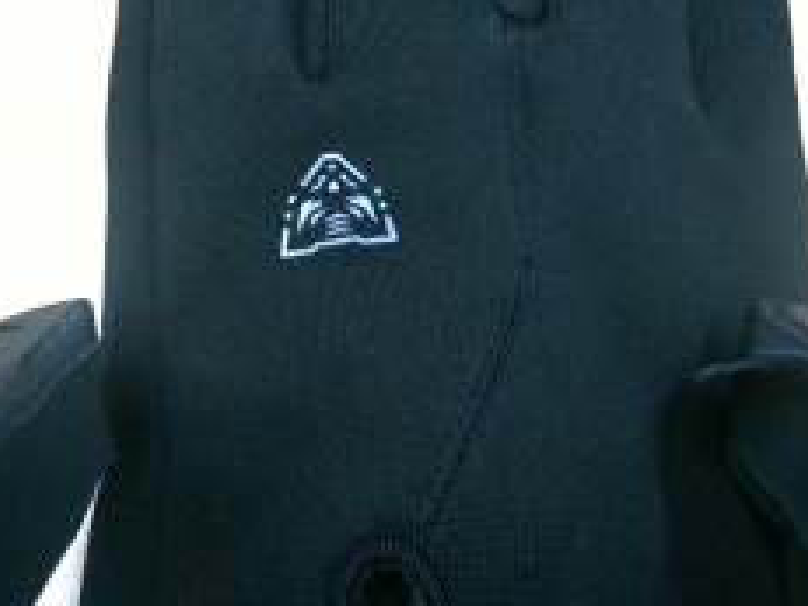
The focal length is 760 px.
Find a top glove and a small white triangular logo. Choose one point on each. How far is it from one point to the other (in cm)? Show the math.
Top glove: at (442, 285), depth ~ 10.0 cm
Small white triangular logo: at (337, 208), depth ~ 10.4 cm
Gap across the image ~ 1.8 cm
Depth gap = 10.4 - 10.0 = 0.4 cm
Straight-line distance = sqrt(gap across the image**2 + depth gap**2) = sqrt(1.8**2 + 0.4**2) = 1.8 cm
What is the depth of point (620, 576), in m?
0.091
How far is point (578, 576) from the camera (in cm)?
9.1
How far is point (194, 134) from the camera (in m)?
0.110
